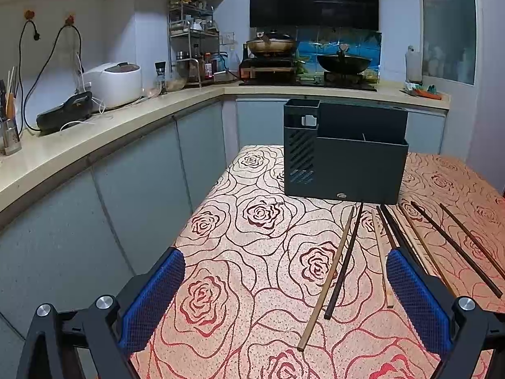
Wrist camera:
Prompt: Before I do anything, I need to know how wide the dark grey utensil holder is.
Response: 8.2 inches

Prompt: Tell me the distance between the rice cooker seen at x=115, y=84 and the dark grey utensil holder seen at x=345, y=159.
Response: 39.4 inches

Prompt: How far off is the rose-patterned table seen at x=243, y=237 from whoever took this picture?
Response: 13.9 inches

